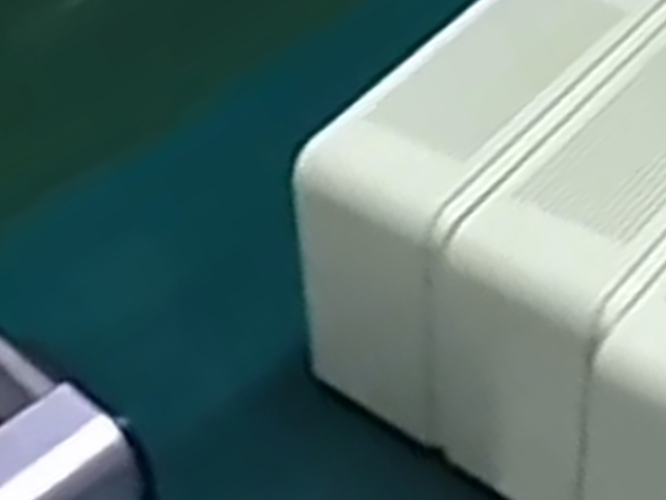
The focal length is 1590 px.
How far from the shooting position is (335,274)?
0.469 metres

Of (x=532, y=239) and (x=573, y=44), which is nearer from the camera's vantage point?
(x=532, y=239)

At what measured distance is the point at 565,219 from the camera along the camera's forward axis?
0.425m

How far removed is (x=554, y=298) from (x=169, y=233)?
0.186 m

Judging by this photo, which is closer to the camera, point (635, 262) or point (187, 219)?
point (635, 262)

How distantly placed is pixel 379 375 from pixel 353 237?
0.059 metres

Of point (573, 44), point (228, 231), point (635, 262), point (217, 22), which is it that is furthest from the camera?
point (217, 22)

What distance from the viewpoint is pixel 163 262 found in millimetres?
546

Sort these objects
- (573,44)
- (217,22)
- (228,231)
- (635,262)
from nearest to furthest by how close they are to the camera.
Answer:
1. (635,262)
2. (573,44)
3. (228,231)
4. (217,22)

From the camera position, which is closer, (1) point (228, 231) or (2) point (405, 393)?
(2) point (405, 393)

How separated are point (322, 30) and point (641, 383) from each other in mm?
400

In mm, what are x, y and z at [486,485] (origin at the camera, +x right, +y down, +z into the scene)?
(47, 71, 478)

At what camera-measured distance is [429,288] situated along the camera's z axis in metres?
0.442

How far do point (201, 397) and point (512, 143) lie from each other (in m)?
0.131

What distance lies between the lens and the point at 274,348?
0.517 metres

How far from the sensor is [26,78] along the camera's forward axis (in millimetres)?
726

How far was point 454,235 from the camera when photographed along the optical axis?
0.432m

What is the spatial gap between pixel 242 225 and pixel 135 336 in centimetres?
6.3

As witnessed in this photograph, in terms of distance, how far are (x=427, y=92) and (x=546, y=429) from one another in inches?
4.13

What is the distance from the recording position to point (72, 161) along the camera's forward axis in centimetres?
73.8

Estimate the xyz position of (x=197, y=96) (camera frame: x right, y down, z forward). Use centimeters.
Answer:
(-6.3, -7.2, 74.7)

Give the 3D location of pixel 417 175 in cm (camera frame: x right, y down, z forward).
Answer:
(2.4, -2.1, 44.4)

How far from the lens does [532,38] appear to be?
482 mm
